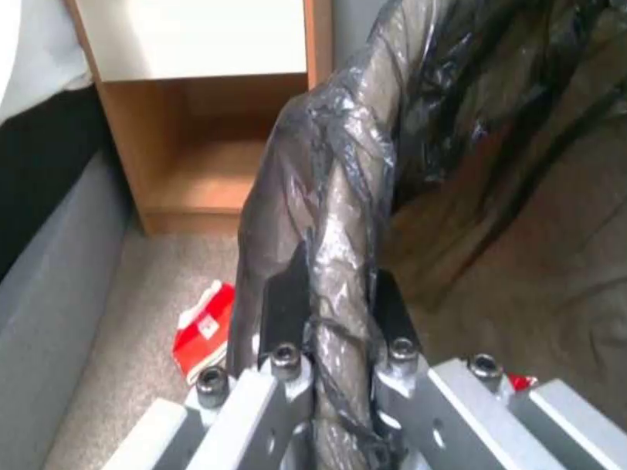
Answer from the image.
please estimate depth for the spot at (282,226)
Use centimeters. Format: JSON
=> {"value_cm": 15.5}
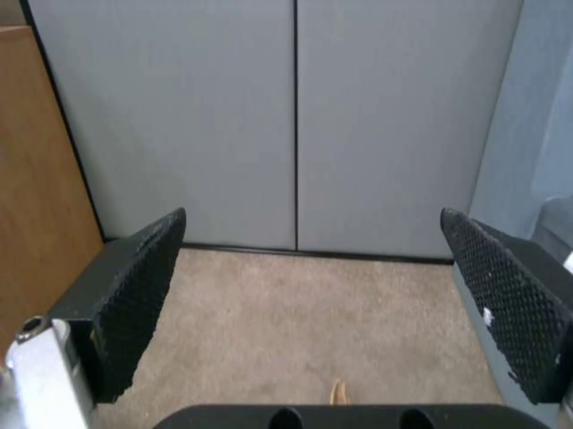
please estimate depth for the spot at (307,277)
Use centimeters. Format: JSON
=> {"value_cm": 70.7}
